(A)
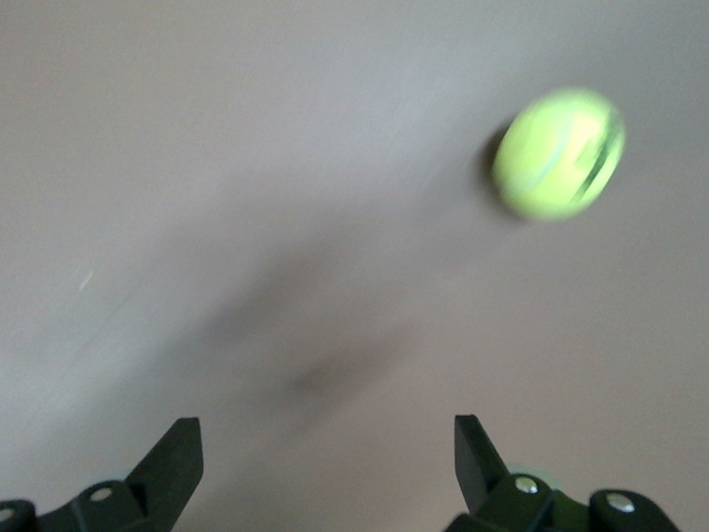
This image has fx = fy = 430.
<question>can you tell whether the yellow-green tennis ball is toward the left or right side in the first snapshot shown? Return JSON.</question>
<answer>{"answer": "right"}</answer>
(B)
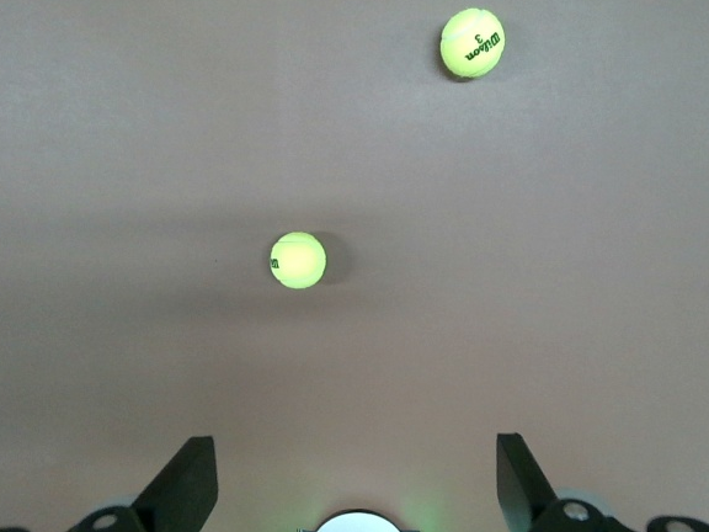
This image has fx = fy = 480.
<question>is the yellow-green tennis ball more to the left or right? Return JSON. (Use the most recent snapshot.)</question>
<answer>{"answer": "right"}</answer>
